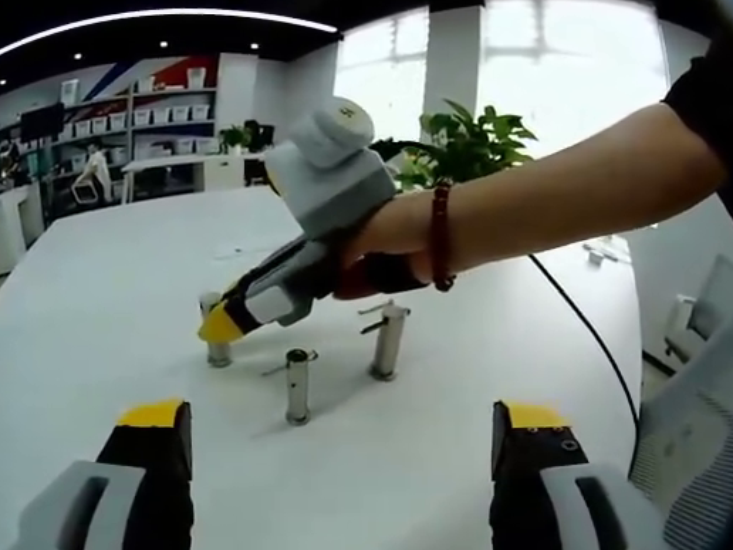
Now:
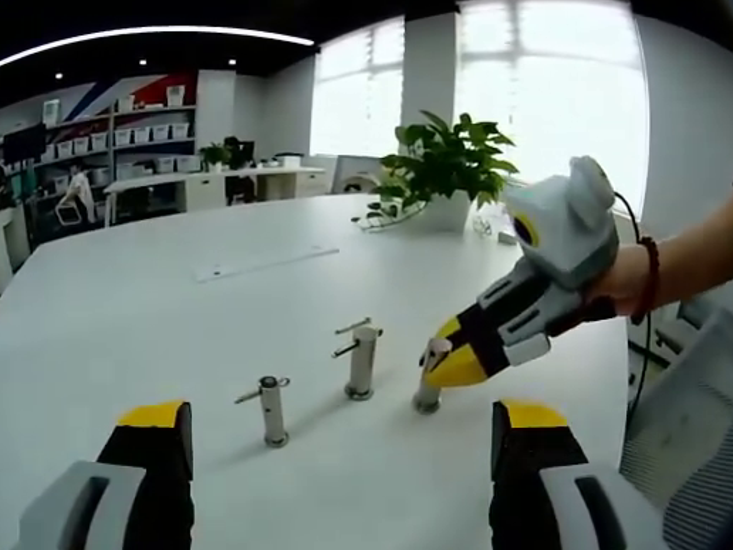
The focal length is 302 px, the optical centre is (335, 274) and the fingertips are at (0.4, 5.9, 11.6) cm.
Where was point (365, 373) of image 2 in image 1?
[391, 353]
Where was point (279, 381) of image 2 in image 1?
[307, 354]
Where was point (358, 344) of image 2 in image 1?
[386, 322]
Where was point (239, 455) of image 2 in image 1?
[260, 432]
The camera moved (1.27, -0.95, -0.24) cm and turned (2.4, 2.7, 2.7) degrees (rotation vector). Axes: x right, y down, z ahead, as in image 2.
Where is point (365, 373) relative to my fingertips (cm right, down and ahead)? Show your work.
Same point in image 1: (391, 353)
Lens distortion: small
With the camera's turn undone = (391, 353) rotated by (-2.4, -2.7, -2.7) degrees = (381, 364)
Parallax in x = 381 - 365 = 16 px
Pixels from centre = 381 - 335 = 46 px
Depth = (focal length * move right - pixels from centre * move ahead) / parallax = (302 * 1.27 - 46 * (-0.24)) / 16 = (383.54 - (-11.04)) / 16 = 394.58 / 16 = 24.7 cm
Right of the camera: about 2.6 cm
Down from the camera: about 8.4 cm
Offset = (right, down, depth) - fingertips = (2.6, 8.4, 24.7) - (0.4, 5.9, 11.6) = (2.2, 2.5, 13.1) cm
Would closing now pinch that exact spot? no
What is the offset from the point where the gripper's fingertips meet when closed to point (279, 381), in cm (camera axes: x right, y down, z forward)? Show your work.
Same point in image 1: (307, 354)
Lens distortion: too large to triangulate
Estimated depth: about 18.1 cm
Right of the camera: about -3.6 cm
Down from the camera: about 6.8 cm
Offset = (right, down, depth) - fingertips = (-3.6, 6.8, 18.1) - (0.4, 5.9, 11.6) = (-4.0, 0.9, 6.5) cm
Would closing now pinch that exact spot? no
